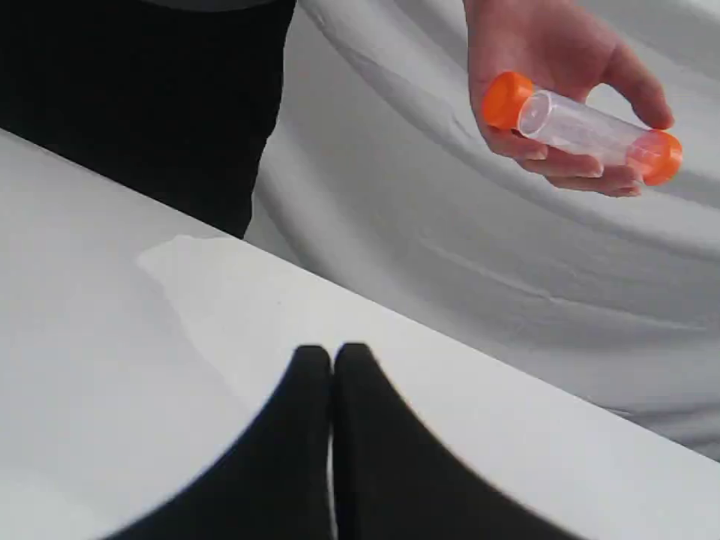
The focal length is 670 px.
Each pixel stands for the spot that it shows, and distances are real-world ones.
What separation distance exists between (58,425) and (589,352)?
3.922ft

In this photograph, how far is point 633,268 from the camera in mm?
1277

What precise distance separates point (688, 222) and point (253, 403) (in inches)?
39.24

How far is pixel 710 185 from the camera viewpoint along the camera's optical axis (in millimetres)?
1189

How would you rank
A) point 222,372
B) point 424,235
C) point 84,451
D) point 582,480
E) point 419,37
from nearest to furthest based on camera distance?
point 84,451 → point 222,372 → point 582,480 → point 419,37 → point 424,235

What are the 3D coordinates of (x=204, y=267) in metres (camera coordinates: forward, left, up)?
(0.625, 0.145, 0.002)

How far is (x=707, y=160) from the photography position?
1.17 meters

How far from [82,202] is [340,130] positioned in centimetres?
62.7

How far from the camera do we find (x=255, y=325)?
0.58m

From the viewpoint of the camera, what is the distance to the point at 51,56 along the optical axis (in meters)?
0.66

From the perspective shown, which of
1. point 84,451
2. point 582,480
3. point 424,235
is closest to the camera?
point 84,451

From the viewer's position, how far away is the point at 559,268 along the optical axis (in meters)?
1.29

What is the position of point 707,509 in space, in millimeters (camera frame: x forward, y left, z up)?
(691, -336, -231)

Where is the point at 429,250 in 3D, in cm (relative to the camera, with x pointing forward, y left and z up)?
(129.1, -13.2, 3.8)

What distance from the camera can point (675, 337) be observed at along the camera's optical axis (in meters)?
1.38

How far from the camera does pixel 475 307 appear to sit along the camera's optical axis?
4.445 ft

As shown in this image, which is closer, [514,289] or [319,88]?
[319,88]

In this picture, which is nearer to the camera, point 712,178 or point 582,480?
point 582,480

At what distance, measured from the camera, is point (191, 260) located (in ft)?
2.05

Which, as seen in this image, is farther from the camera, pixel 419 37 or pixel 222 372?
pixel 419 37

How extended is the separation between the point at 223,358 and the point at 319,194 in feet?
2.48

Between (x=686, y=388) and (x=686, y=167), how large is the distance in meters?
0.50

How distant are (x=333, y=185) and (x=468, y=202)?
24.7 cm
